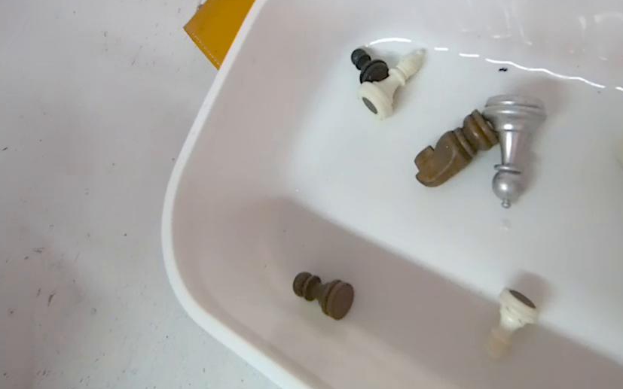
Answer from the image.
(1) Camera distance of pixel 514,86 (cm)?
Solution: 22.6 cm
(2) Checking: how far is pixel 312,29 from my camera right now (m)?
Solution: 0.259 m
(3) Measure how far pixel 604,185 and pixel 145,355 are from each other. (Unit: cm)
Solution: 24.3 cm
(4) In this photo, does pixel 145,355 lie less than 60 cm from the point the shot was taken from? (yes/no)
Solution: yes
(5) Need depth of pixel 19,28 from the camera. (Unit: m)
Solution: 0.447 m
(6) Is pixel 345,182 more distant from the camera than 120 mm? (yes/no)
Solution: yes
